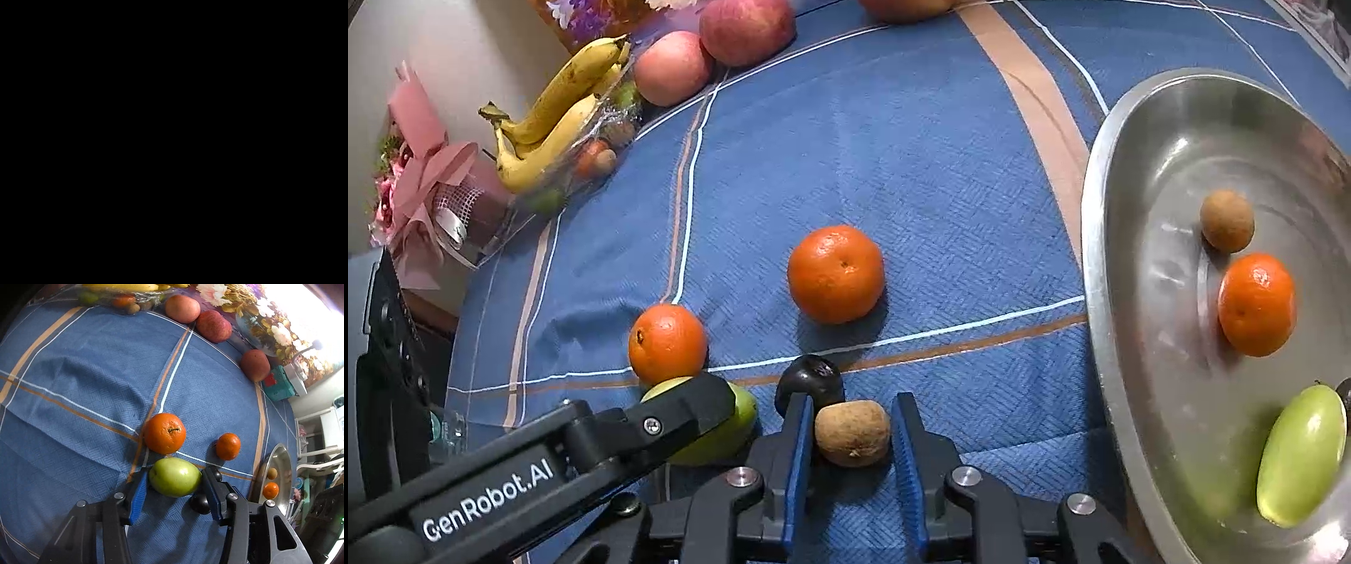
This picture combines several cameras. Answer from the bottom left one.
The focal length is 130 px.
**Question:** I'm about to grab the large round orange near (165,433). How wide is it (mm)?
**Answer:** About 39 mm.

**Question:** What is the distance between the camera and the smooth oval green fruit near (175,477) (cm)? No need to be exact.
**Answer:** About 10 cm.

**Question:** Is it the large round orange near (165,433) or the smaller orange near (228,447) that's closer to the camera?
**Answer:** The large round orange.

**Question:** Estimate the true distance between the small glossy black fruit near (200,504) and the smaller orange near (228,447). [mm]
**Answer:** About 75 mm.

